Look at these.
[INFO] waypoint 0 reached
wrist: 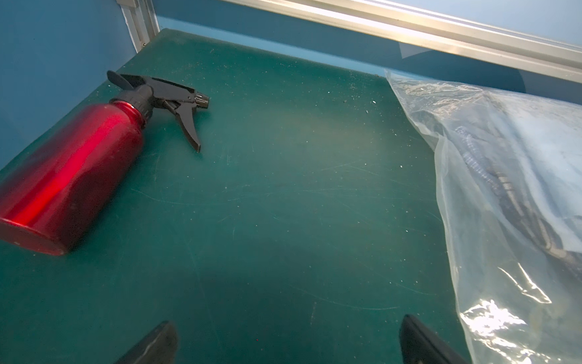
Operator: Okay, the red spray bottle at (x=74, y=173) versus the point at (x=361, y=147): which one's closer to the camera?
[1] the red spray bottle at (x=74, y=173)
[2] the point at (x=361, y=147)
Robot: 1
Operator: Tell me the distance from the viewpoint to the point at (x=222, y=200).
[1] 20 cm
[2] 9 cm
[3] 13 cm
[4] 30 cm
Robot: 1
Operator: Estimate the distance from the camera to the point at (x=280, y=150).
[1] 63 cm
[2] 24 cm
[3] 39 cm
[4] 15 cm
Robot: 2
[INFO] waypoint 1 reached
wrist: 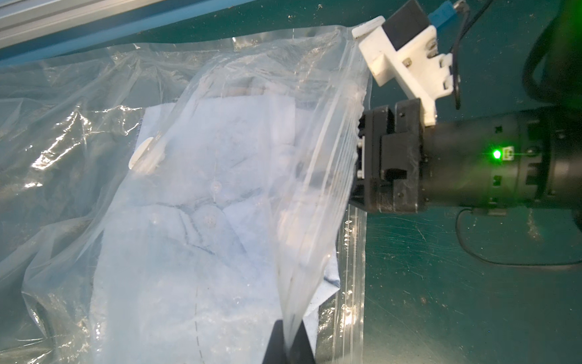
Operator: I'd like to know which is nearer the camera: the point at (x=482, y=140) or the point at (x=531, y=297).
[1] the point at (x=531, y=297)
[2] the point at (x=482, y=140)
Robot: 2
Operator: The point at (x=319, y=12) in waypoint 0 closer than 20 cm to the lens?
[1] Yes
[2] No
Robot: 2
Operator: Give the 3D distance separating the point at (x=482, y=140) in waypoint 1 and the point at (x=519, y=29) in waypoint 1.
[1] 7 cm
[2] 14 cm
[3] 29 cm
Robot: 3
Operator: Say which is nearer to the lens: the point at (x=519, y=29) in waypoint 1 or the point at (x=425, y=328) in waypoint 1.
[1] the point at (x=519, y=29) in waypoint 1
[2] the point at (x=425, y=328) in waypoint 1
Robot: 2
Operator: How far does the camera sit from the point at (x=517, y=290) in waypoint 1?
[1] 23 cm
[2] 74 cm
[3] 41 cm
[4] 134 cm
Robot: 1
